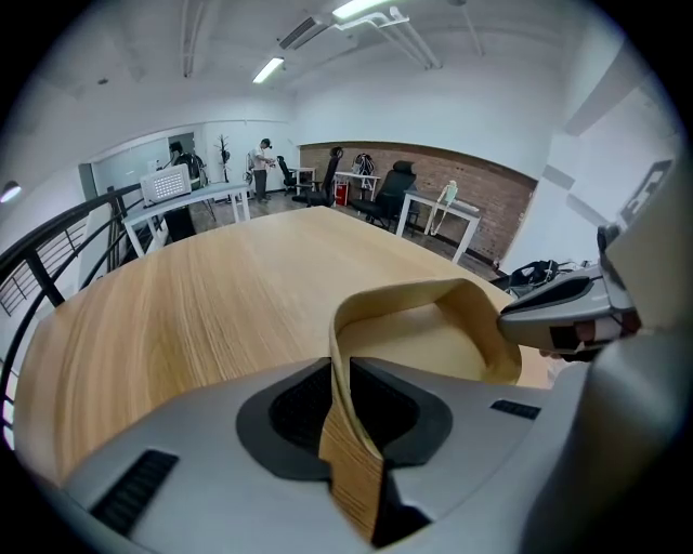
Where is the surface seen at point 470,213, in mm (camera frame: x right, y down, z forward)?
(1047, -536, 1070)

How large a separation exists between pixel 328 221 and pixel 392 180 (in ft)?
6.076

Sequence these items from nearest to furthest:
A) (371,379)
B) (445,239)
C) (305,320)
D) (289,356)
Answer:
(371,379) < (289,356) < (305,320) < (445,239)

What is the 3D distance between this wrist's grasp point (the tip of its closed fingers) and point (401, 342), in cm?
5.3

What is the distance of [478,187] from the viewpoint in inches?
62.28

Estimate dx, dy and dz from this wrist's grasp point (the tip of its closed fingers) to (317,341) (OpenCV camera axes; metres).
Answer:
(-0.036, 0.018, 0.068)

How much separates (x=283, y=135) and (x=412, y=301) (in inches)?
196.50

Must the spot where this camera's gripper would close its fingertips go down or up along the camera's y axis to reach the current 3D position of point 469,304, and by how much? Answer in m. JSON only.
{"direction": "up", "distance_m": 0.028}

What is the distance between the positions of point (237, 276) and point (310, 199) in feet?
6.434

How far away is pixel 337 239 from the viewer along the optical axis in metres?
0.386

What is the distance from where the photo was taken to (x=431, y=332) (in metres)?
0.141

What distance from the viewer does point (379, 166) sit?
2413 millimetres

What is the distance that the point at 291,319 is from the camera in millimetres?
198

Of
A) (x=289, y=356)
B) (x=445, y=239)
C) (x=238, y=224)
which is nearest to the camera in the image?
(x=289, y=356)

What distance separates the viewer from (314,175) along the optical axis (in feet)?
11.615

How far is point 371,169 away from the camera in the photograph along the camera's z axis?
248.7 centimetres

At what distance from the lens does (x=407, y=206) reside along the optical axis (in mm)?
1482

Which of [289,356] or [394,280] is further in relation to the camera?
[394,280]

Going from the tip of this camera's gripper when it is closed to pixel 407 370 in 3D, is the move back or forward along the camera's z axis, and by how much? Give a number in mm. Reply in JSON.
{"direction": "back", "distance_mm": 38}

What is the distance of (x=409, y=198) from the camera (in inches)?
55.00

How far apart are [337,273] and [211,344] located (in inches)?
8.37

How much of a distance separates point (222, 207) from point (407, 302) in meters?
4.179

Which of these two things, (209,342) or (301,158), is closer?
(209,342)

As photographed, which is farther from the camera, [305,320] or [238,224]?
[238,224]

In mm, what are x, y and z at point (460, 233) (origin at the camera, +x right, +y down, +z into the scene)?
(1707, -665, 1989)

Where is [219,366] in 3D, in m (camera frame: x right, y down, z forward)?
(-0.131, 0.093, 0.137)

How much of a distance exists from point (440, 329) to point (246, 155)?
4735 millimetres
